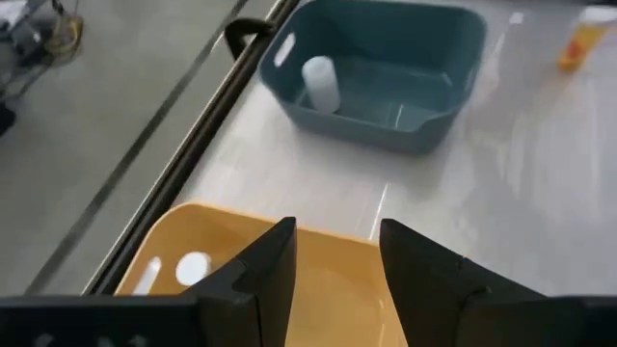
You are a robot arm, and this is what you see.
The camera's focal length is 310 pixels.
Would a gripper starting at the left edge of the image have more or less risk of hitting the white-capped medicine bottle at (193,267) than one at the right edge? more
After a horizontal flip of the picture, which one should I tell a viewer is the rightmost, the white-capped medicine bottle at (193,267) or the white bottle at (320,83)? the white-capped medicine bottle
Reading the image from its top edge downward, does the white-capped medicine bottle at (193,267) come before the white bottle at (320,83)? no
